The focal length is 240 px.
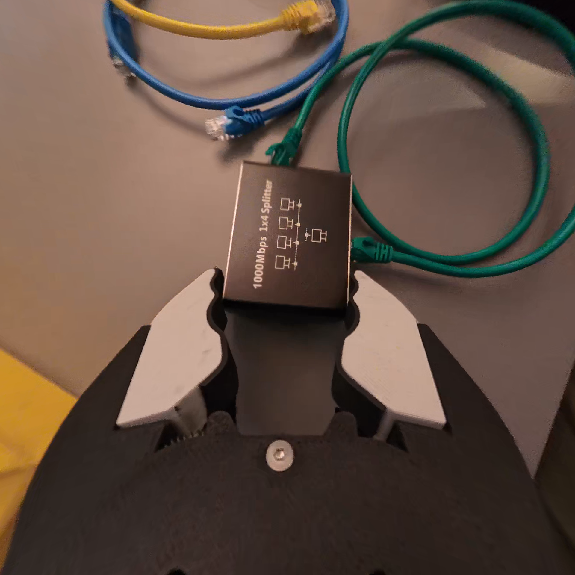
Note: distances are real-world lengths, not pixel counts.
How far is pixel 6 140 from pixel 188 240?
0.483 ft

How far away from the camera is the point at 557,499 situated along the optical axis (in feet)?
0.503

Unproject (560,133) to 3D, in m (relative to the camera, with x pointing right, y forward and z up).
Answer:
(0.193, 0.170, 0.108)

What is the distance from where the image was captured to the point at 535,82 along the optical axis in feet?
0.578

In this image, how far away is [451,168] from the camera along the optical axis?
0.166 metres

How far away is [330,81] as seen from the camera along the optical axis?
0.575ft

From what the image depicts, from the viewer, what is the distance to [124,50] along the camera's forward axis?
16.3 cm

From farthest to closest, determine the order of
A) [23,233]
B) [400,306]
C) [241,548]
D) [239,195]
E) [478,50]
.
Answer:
[478,50], [23,233], [239,195], [400,306], [241,548]

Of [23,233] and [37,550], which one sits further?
[23,233]

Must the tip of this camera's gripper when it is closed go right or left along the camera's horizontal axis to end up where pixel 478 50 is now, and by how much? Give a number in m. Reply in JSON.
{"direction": "right", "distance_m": 0.143}

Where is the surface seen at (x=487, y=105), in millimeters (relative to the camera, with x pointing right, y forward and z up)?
(144, 174, 131)

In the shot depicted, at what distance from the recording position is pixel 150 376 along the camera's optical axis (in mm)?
70

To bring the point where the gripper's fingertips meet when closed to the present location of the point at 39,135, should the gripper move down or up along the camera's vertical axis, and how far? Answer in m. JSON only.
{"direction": "up", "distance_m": 0.096}

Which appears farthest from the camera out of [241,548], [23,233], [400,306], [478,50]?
[478,50]

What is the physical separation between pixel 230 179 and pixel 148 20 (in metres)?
0.109

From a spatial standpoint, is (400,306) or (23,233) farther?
(23,233)

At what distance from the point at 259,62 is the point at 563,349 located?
28.1 cm

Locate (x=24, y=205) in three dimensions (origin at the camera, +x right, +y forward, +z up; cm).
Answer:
(-17.4, 16.0, 5.4)

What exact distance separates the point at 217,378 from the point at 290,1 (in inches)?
10.74

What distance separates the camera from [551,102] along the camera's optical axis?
174 millimetres

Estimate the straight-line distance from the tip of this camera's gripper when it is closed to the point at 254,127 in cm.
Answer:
10.2

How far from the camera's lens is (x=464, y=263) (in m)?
0.154

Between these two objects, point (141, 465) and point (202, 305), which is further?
point (202, 305)

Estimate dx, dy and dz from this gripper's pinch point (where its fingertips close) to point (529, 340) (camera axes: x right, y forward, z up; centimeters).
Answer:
(15.1, 0.6, -4.2)

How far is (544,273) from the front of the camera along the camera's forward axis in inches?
6.14

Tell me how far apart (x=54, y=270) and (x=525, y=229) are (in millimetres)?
301

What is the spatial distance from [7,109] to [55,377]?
7.47 inches
